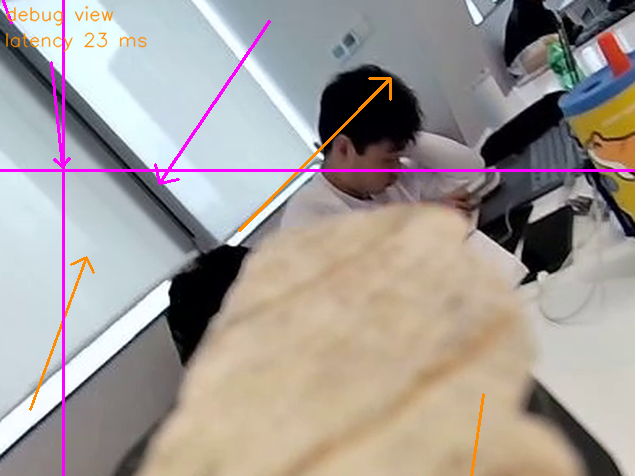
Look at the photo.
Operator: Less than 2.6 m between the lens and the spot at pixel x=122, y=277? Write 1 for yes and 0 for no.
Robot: 1
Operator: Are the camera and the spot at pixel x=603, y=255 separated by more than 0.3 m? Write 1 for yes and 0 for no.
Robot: 1
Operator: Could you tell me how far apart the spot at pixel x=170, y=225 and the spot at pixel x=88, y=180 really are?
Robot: My estimate is 0.4 m.
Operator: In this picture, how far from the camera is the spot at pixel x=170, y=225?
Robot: The spot at pixel x=170, y=225 sits about 2.2 m away.
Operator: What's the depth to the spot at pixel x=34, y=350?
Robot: It's roughly 1.7 m from the lens.
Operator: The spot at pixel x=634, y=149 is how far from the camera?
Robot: Looks like 0.4 m.
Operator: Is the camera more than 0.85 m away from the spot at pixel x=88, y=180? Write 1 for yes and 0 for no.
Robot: 1
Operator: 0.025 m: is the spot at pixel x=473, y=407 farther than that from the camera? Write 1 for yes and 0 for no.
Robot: 1
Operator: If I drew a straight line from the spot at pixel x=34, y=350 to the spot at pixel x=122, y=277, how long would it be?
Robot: Around 0.4 m, point to point.
